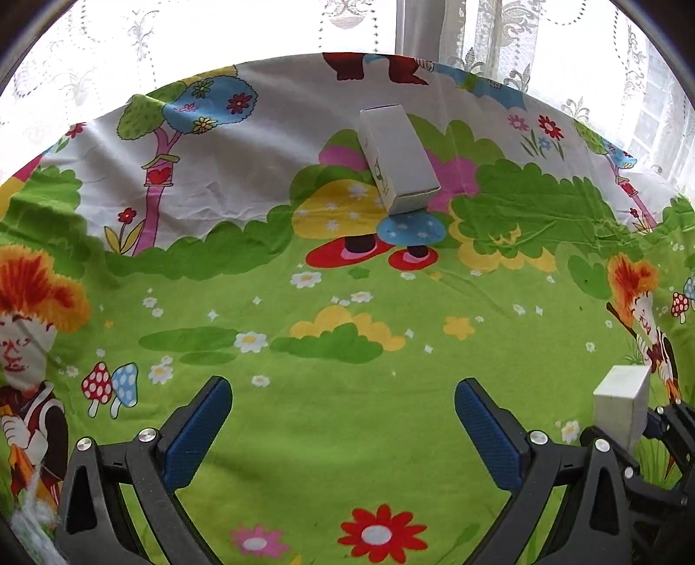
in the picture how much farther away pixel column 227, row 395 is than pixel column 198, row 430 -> ~28 millimeters
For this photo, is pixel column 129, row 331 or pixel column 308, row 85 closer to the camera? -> Pixel column 129, row 331
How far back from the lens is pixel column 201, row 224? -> ~190 millimeters
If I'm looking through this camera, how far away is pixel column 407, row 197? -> ~175 millimeters
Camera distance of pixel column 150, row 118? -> ~176 millimeters
